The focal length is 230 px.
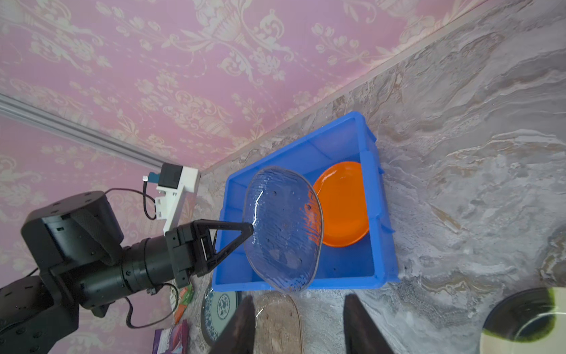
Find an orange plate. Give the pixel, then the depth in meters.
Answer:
(344, 204), 0.411 meters

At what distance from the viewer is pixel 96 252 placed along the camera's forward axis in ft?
0.88

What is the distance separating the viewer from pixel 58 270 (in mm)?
258

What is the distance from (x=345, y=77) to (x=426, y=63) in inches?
6.92

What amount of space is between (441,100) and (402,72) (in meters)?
0.10

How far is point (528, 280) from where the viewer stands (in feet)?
0.77

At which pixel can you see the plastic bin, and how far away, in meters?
(340, 281), 0.285 meters

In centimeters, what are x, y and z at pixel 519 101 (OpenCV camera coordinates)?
(32.2, -9.6, 28.8)

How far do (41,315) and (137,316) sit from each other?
1.979ft

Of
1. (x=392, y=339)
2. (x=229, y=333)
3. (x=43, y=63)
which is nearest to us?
(x=229, y=333)

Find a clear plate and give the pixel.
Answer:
(282, 229)

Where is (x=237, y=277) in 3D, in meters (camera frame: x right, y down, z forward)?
(-0.098, 0.206, 0.510)

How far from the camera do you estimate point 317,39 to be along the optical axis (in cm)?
45.7

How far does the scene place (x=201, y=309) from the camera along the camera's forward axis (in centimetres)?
61.1

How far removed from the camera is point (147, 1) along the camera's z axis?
1.375 feet

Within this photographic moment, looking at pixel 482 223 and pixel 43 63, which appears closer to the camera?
pixel 482 223

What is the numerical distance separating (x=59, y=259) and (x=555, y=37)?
654 millimetres

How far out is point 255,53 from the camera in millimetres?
493

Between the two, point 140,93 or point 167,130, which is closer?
point 140,93

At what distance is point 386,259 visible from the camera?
0.28m
